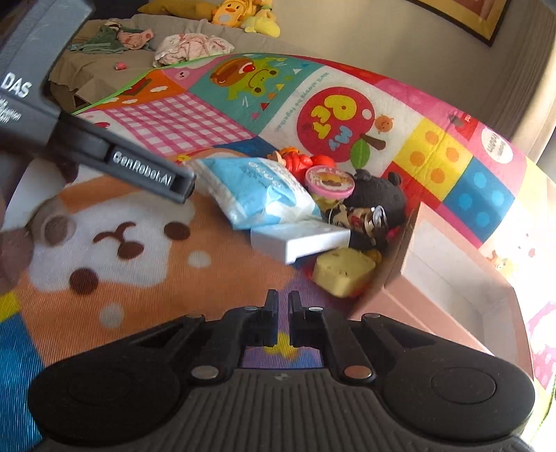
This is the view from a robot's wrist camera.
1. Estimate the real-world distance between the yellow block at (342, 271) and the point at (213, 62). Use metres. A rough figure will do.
0.51
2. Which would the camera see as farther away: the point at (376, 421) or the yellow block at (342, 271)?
yellow block at (342, 271)
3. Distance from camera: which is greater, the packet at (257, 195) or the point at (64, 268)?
packet at (257, 195)
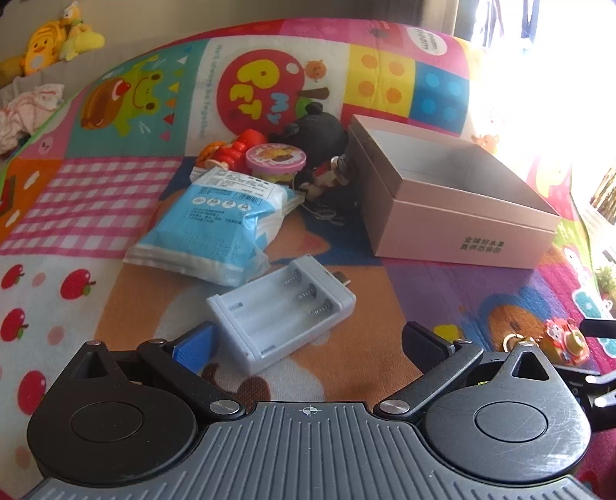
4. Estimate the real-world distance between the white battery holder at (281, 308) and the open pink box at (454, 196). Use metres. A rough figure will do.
0.15
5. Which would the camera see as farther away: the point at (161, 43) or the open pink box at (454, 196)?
point at (161, 43)
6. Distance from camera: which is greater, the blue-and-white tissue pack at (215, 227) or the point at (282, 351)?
blue-and-white tissue pack at (215, 227)
